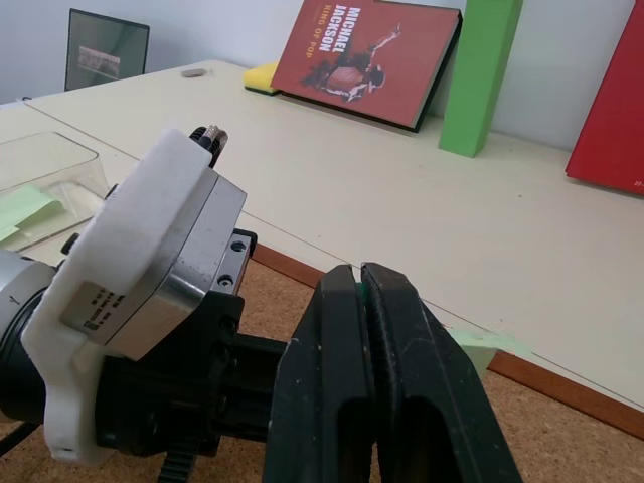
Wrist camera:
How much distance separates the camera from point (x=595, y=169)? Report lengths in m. Roughly 0.463 m.
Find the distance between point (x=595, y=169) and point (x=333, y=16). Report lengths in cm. Around 47.3 cm, point to point.
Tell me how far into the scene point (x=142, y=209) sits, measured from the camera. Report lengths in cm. Somewhere near 9.0 cm.
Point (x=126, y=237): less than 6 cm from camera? No.
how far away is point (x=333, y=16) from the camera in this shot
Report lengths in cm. About 66.7 cm.
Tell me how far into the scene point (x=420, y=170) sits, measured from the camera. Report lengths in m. Point (x=420, y=170) sits about 0.492 m away.
